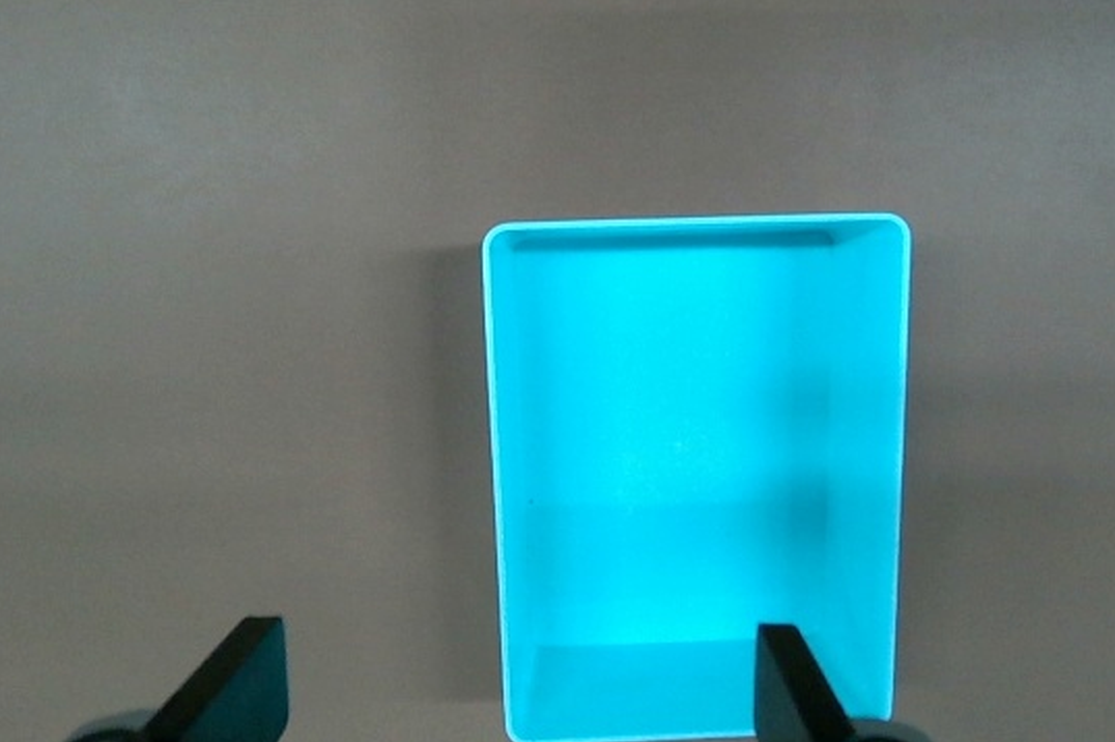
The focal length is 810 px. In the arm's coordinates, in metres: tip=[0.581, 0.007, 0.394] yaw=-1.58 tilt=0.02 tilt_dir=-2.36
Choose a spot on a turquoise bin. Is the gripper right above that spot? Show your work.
Turquoise bin: pixel (697, 376)
Going straight down, the gripper lands at: (553, 362)
Gap right in the picture ≈ 0.098 m
Gap up in the picture ≈ -0.011 m
Picture right, in the arm's axes = (cos(yaw), sin(yaw)) = (cos(-1.58), sin(-1.58)) = (-0.009, -1.000)
Picture up, in the arm's axes = (-sin(yaw), cos(yaw)) = (1.000, -0.009)
Move = gap right × picture right + gap up × picture up = 0.098 × (-0.009, -1.000) + (-0.011) × (1.000, -0.009) = (-0.012, -0.098) m
Goal = tip + move = (0.581, 0.007) + (-0.012, -0.098) = (0.569, -0.091) m
Distance to move = √((-0.012)² + (-0.098)²) = 0.099 m
Lined up (within 0.02 m)? 0.099 ≥ 0.02, so no
